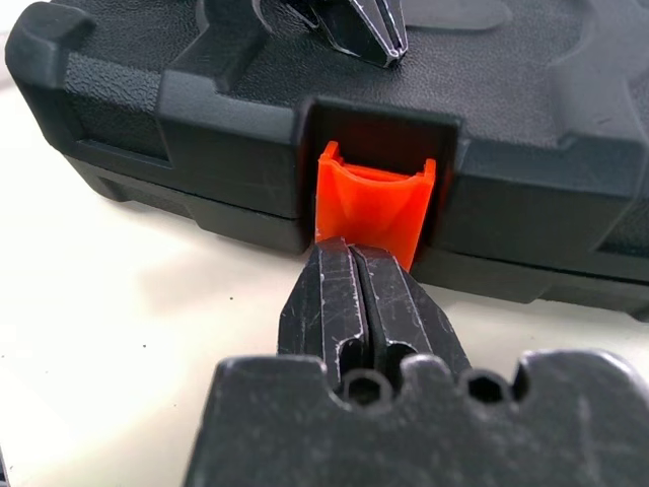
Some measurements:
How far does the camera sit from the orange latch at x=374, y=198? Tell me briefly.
Seen from the camera, the orange latch at x=374, y=198 lies at a depth of 9.4 centimeters.
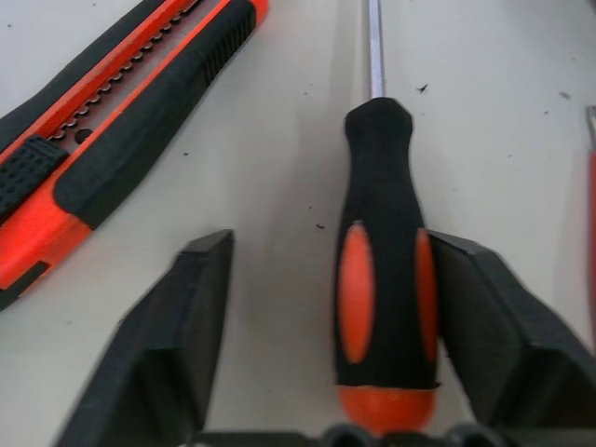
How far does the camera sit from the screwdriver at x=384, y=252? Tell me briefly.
Seen from the camera, the screwdriver at x=384, y=252 lies at a depth of 8.2 centimeters.
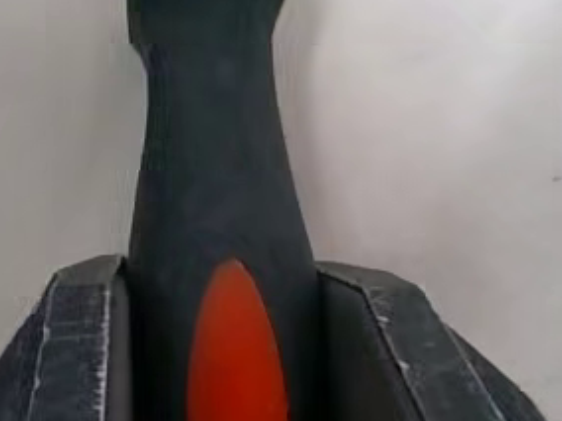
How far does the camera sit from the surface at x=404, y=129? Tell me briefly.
Seen from the camera, the surface at x=404, y=129 lies at a depth of 11.0 centimeters.
